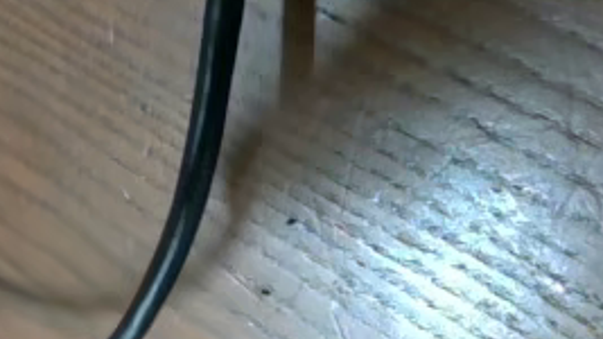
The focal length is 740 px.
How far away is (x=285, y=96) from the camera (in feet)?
0.34

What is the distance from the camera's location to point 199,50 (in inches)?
3.82

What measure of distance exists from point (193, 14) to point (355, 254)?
0.138 feet

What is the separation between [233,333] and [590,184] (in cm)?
6.9

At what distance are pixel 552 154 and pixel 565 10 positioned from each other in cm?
1.7

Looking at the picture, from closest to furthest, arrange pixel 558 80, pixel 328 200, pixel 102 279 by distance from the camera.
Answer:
1. pixel 558 80
2. pixel 328 200
3. pixel 102 279

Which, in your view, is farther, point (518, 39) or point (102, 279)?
point (102, 279)

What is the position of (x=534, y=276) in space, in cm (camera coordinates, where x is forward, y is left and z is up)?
(9.7, -3.1, -1.4)

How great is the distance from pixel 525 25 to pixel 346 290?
0.05m

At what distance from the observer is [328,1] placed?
94 mm

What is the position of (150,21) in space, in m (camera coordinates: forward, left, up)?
(0.109, 0.022, 0.022)

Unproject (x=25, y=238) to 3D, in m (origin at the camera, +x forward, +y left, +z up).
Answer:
(0.148, 0.056, -0.014)

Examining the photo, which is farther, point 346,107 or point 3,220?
point 3,220

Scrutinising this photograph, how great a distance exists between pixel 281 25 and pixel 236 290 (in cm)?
4.9

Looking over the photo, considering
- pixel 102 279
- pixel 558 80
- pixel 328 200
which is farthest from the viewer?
pixel 102 279

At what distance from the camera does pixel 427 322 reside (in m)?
0.11

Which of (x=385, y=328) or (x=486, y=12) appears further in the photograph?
(x=385, y=328)

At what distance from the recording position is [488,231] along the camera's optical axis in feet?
0.32

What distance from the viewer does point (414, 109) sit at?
95 mm

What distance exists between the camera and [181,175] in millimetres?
106

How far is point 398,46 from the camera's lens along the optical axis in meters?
0.09

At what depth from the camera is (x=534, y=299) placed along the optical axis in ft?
0.32
